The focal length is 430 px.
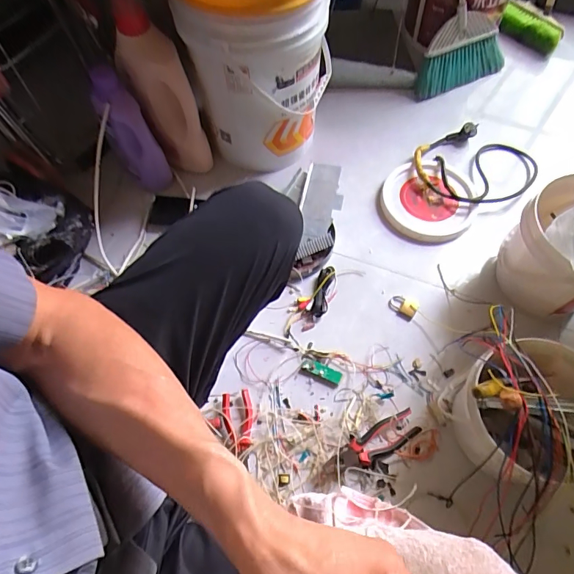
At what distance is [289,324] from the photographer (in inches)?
34.58

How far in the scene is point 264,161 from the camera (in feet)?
3.480

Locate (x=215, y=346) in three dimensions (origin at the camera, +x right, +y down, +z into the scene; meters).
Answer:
(-0.084, 0.071, 0.504)

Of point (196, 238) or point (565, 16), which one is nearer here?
point (196, 238)

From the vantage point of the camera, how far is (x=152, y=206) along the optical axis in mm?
976

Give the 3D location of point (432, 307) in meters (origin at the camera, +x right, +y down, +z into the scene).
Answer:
(0.312, 0.045, 0.893)

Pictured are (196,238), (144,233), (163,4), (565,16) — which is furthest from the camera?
(565,16)

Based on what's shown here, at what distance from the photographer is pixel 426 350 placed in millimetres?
855

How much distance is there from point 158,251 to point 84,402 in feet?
0.697

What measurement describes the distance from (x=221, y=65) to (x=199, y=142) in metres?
0.193

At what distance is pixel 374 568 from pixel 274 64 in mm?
835

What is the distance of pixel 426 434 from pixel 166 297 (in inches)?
21.90

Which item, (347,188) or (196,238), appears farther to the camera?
(347,188)

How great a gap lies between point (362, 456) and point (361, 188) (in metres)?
0.626

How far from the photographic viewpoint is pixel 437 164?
1084mm

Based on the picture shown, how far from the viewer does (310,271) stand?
0.938 metres

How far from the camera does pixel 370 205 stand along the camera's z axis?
103.4 centimetres

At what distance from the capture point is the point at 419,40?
1371 millimetres

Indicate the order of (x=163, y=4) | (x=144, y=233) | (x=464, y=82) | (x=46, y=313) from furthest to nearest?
(x=464, y=82), (x=144, y=233), (x=163, y=4), (x=46, y=313)

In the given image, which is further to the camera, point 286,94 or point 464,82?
point 464,82

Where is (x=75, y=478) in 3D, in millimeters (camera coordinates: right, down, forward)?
(-141, 129, 283)

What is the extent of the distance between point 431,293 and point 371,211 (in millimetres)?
254

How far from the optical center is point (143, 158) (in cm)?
95.4
